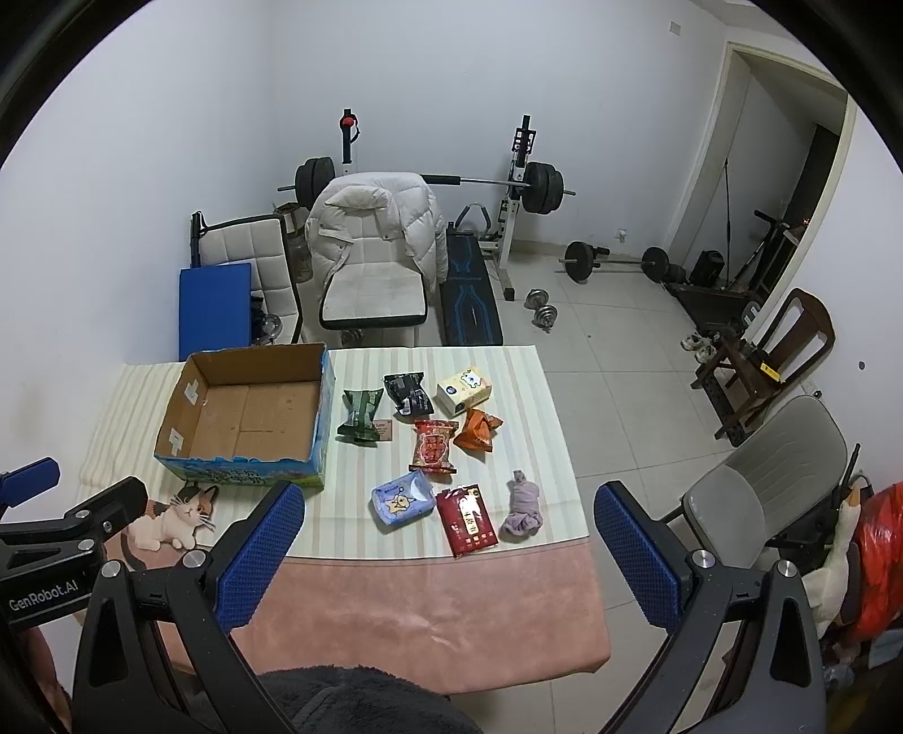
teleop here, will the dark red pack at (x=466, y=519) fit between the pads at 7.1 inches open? Yes.
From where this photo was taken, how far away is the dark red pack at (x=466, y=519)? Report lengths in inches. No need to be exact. 20
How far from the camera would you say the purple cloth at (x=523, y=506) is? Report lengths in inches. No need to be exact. 20
